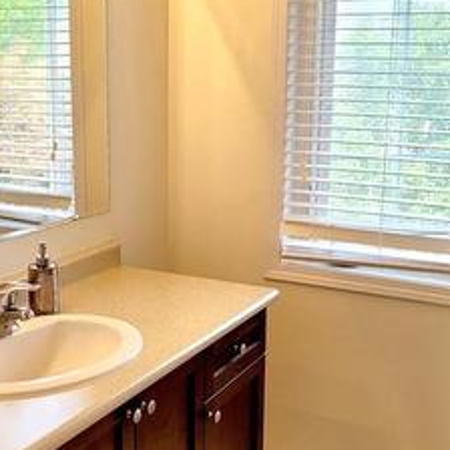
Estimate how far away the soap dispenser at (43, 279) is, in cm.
191.6
